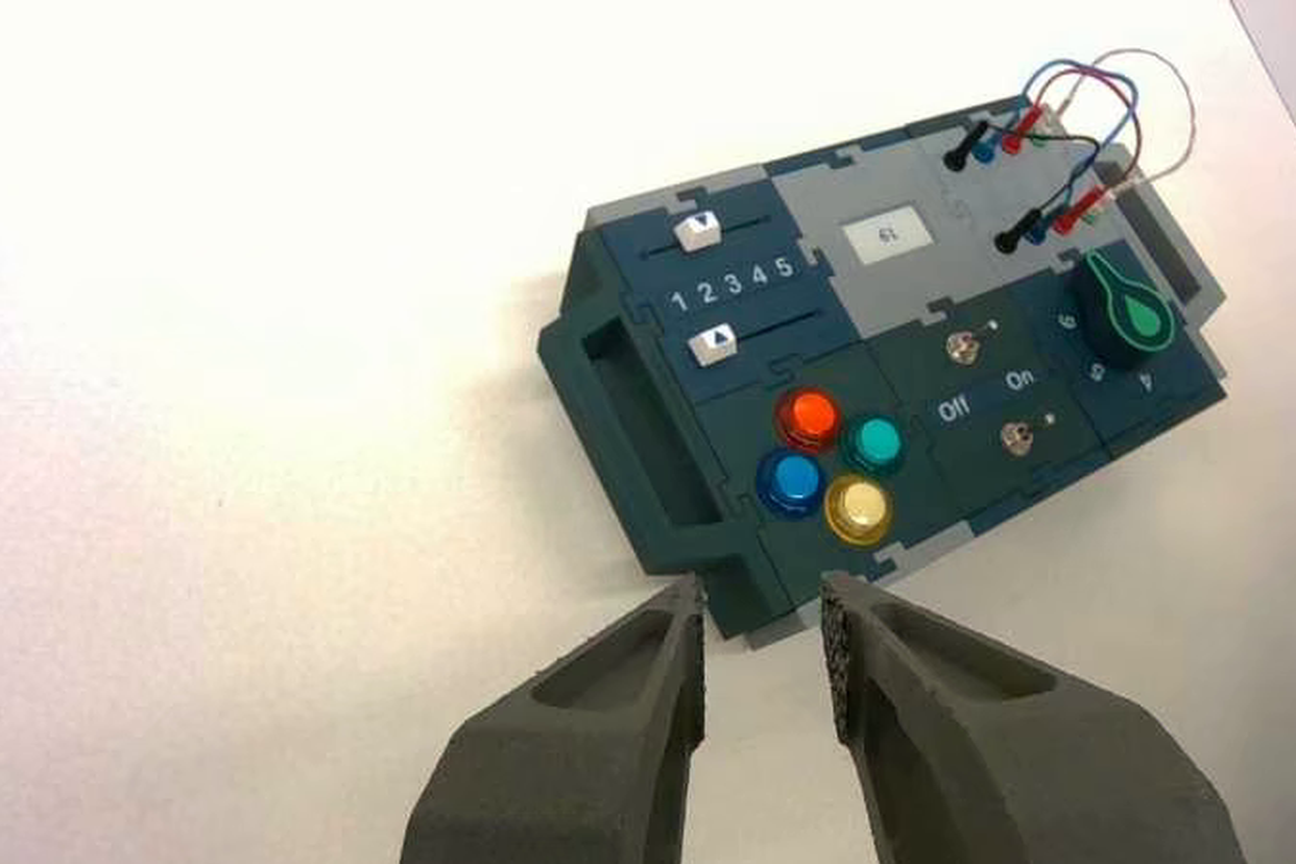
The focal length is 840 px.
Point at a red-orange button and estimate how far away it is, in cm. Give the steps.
Position in the image: (809, 417)
Edges: (784, 396), (830, 442)
Span in the image = √((830 - 784)² + (442 - 396)²) = 65 px
Real span ≈ 3.0 cm
Distance = focal length × real span / span in the image = 840 × 3.0 / 65 = 38.8 cm
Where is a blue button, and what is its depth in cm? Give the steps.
Position in the image: (786, 475)
Edges: (757, 475), (820, 491)
Span in the image = √((820 - 757)² + (491 - 475)²) = 65 px
Real span ≈ 2.9 cm
Distance = focal length × real span / span in the image = 840 × 2.9 / 65 = 37.5 cm
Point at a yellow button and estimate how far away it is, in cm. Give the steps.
Position in the image: (855, 504)
Edges: (858, 477), (858, 544)
Span in the image = 544 - 477 = 67 px
Real span ≈ 3.0 cm
Distance = focal length × real span / span in the image = 840 × 3.0 / 67 = 37.6 cm
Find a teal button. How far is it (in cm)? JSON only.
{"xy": [876, 440], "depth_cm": 38.3}
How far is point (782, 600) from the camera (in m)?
0.355
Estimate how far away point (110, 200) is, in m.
0.417
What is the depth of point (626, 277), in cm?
38.5
